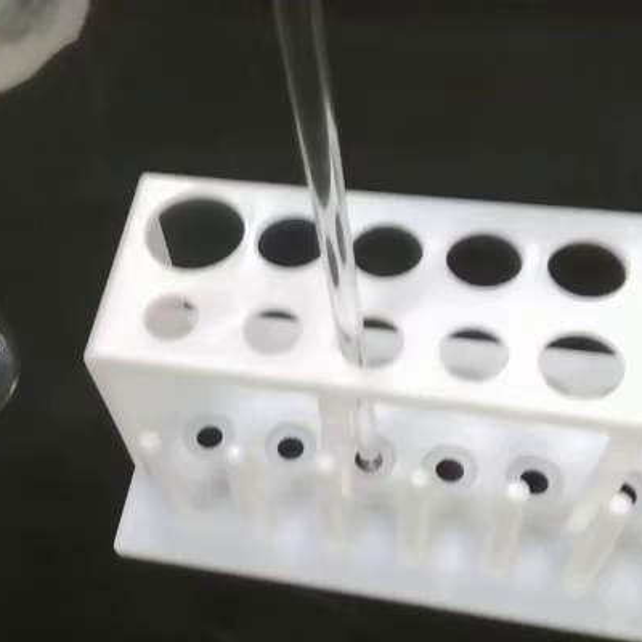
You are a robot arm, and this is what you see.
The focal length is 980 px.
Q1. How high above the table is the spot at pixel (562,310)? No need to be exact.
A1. 9 cm.

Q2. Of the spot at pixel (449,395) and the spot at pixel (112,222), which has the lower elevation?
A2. The spot at pixel (112,222).

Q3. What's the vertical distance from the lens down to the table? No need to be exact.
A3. 33 cm.

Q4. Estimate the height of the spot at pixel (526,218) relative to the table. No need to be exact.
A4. 9 cm.

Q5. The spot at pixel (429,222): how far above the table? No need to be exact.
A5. 9 cm.

